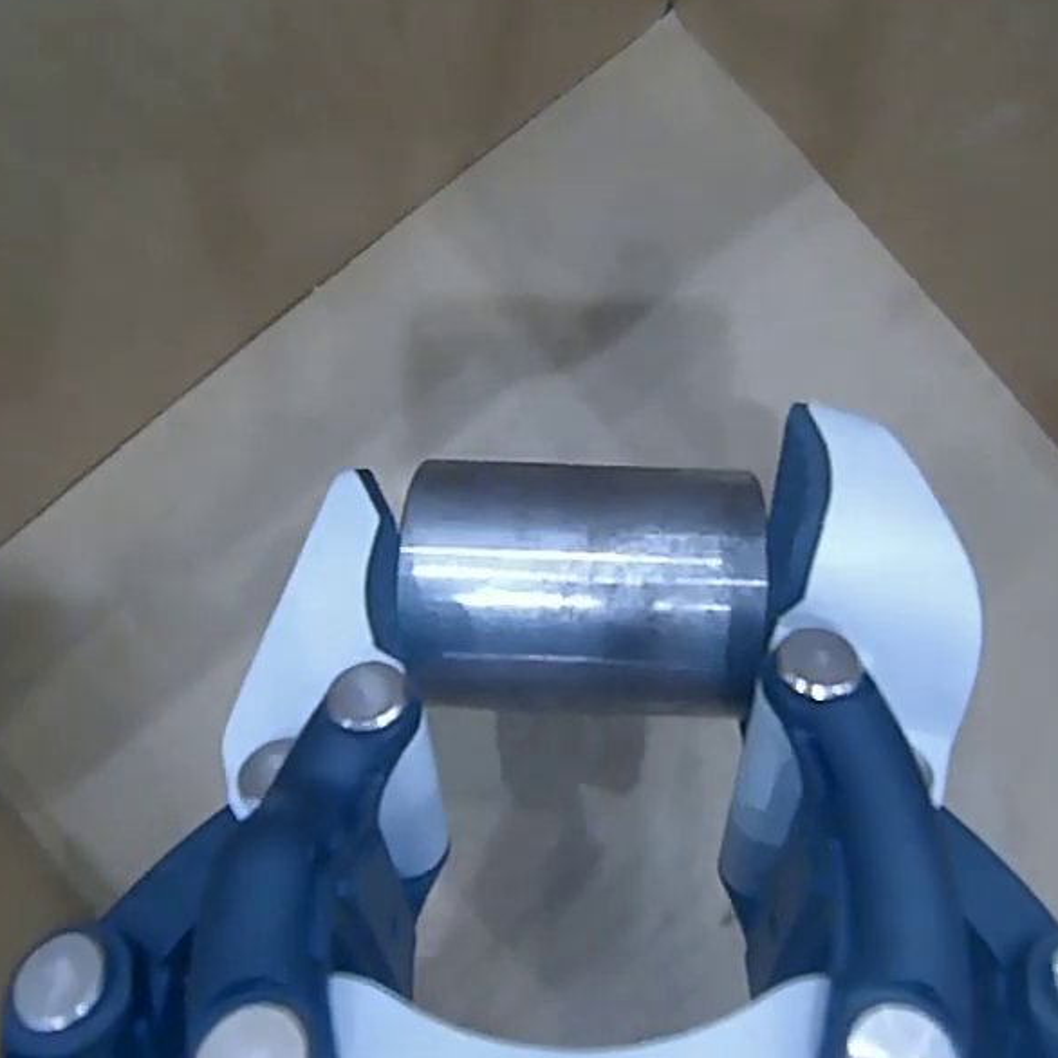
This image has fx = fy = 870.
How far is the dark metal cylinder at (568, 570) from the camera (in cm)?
11.4
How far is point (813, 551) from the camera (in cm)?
9.8
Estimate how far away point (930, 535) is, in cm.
9.7
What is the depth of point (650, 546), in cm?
11.3
